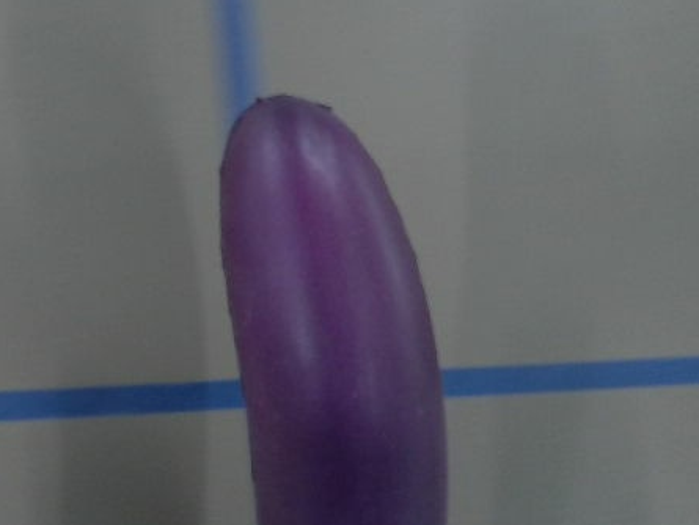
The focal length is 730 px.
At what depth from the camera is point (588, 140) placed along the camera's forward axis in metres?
0.273

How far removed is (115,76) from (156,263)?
6.6 centimetres

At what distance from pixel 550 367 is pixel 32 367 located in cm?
18.0

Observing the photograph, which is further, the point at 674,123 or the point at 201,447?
the point at 674,123

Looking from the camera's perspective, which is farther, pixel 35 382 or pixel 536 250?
pixel 536 250

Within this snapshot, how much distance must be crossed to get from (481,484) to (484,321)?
5.7 cm

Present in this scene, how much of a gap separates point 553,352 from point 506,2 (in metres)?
0.129

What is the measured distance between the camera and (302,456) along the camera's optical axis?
141 mm

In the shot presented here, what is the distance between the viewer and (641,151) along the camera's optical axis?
27.7 cm

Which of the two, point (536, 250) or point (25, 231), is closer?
point (25, 231)

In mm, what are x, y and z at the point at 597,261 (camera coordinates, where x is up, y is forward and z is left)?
(1, 273, -90)

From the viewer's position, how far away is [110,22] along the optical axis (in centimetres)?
24.4

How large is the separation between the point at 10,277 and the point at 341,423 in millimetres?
152

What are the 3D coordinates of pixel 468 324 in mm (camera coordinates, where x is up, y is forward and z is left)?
(-22, 265, -42)

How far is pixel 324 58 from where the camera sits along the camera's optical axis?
0.843ft

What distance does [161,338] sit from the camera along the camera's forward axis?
246 millimetres

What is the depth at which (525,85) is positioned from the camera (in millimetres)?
270

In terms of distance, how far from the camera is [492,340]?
266 mm

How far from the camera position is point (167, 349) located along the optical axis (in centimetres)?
24.7

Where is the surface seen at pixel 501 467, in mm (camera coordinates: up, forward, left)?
(-72, 266, -53)

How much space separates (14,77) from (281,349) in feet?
0.530
